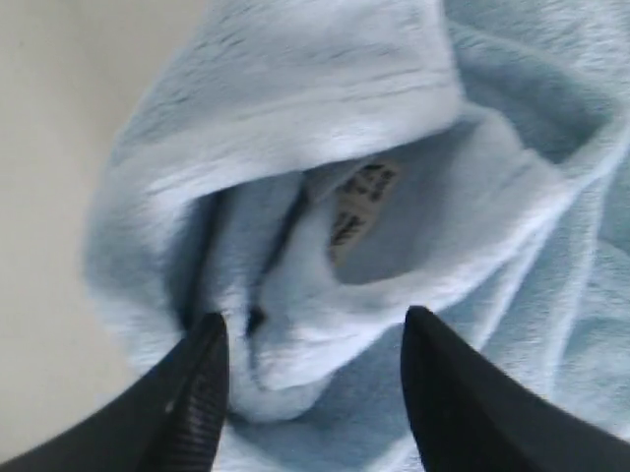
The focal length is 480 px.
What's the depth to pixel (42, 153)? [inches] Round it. about 11 inches
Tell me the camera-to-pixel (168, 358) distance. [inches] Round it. about 4 inches
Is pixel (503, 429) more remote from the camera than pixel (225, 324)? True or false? false
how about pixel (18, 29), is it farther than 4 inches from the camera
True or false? true
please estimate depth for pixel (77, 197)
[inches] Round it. about 11 inches
